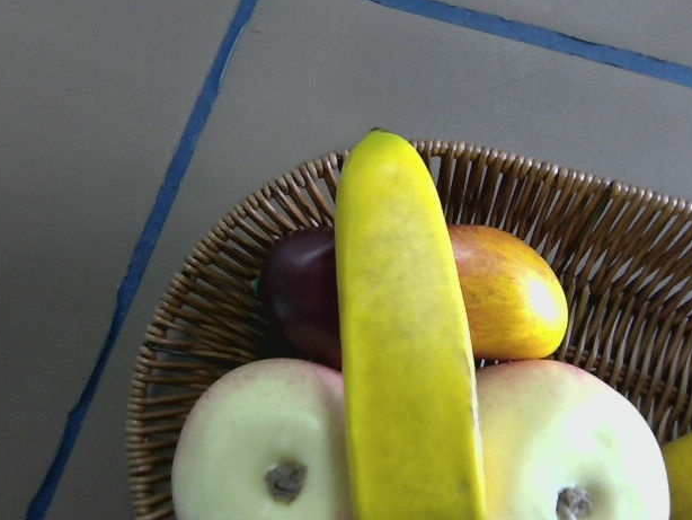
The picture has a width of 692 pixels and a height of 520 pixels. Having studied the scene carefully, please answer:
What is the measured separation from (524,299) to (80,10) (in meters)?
0.286

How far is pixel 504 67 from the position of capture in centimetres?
26.3

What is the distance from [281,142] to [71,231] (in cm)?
12.2

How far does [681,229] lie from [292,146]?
0.586 feet

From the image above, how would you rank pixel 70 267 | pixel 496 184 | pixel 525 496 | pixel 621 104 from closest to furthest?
pixel 525 496 < pixel 496 184 < pixel 621 104 < pixel 70 267

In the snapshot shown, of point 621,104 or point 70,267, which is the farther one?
point 70,267

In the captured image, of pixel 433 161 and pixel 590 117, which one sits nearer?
pixel 433 161

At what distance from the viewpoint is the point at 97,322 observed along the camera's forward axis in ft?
0.880

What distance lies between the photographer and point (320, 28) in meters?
0.276

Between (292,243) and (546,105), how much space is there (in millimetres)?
148

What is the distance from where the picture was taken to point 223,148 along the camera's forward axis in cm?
27.3

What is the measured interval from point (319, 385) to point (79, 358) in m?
0.152

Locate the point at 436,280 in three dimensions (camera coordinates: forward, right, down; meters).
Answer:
(0.150, 0.026, 0.006)

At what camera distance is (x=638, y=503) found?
158 mm

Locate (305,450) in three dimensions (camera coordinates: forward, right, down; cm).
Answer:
(16.9, -1.3, 6.2)

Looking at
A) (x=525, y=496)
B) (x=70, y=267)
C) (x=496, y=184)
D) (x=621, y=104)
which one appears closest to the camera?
(x=525, y=496)

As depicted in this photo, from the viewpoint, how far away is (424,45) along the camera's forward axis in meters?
0.269

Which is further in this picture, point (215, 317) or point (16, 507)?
point (16, 507)

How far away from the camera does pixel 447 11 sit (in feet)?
0.882

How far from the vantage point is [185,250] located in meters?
0.268

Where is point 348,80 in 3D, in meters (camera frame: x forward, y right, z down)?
(0.270, 0.001, -0.093)

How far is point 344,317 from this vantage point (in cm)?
15.3

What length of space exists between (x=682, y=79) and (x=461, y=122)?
0.108 meters
